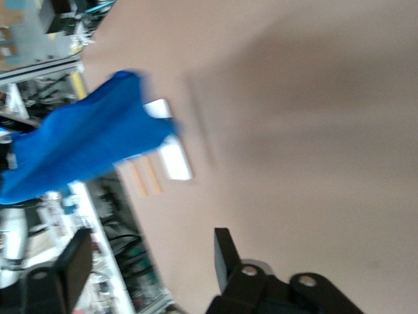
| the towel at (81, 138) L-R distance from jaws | Left by 7.1 cm |
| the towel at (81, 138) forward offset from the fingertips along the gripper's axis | 11.5 cm |
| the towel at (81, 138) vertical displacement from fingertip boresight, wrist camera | Up by 4.0 cm |
